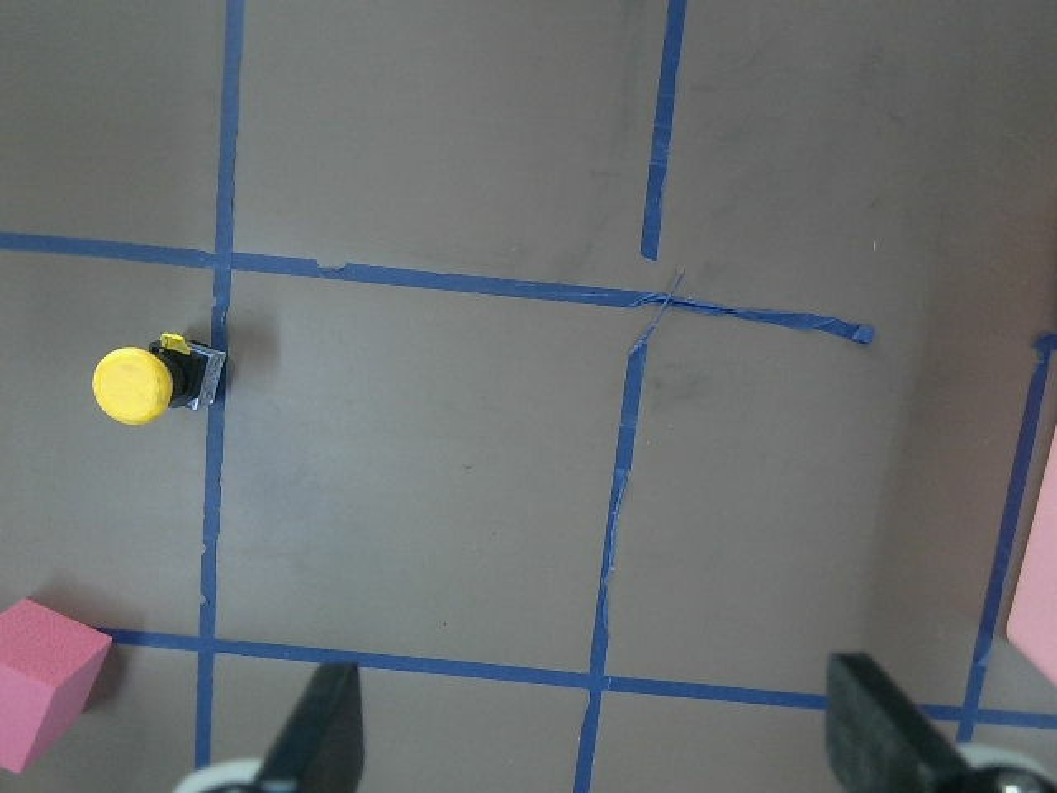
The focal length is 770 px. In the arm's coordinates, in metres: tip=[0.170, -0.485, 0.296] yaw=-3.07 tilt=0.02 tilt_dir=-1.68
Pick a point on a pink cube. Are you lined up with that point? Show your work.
Pink cube: pixel (53, 656)
Spot straight below the gripper: (555, 453)
Offset right in the image: about -0.290 m
Offset up in the image: about -0.105 m
Image right, in the arm's axes = (cos(yaw), sin(yaw)) = (cos(-3.07), sin(-3.07)) = (-0.997, -0.072)
Image up, in the arm's axes = (-sin(yaw), cos(yaw)) = (0.072, -0.997)
Move = offset right * image right + offset up * image up = -0.290 * (-0.997, -0.072) + (-0.105) * (0.072, -0.997) = (0.282, 0.126) m
Goal = tip + move = (0.170, -0.485) + (0.282, 0.126) = (0.452, -0.359) m
Distance to move = sqrt(0.282^2 + 0.126^2) = 0.309 m
Lined up (within 0.02 m)? 0.309 >= 0.02, so no
